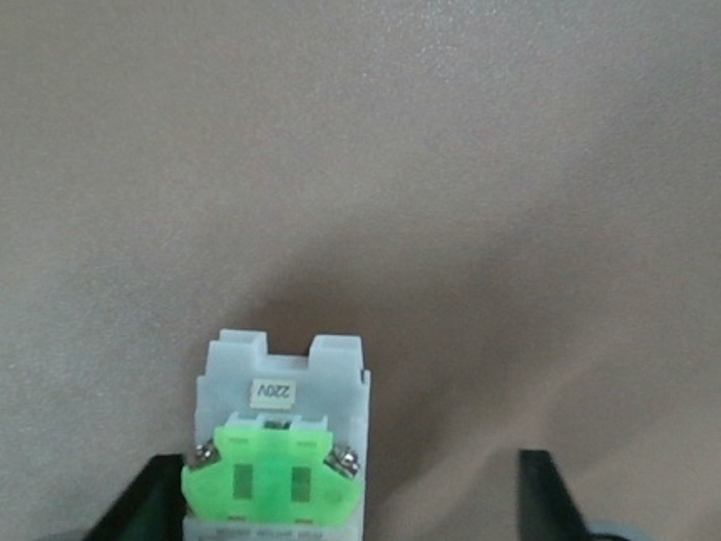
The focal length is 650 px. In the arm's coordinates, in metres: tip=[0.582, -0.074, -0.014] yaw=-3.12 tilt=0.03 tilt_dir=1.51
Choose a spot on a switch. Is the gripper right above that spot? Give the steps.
Switch: pixel (273, 481)
Where the gripper would land: (354, 473)
Gap right in the image ~ -0.014 m
Gap up in the image ~ 0.015 m
Image right, in the arm's axes = (cos(yaw), sin(yaw)) = (cos(-3.12), sin(-3.12)) = (-1.000, -0.022)
Image up, in the arm's axes = (-sin(yaw), cos(yaw)) = (0.022, -1.000)
Move = gap right * image right + gap up * image up = -0.014 * (-1.000, -0.022) + 0.015 * (0.022, -1.000) = (0.014, -0.015) m
Goal = tip + move = (0.582, -0.074) + (0.014, -0.015) = (0.596, -0.089) m
Distance to move = sqrt(0.014**2 + (-0.015)**2) = 0.021 m
Lined up (within 0.02 m)? 0.021 >= 0.02, so no
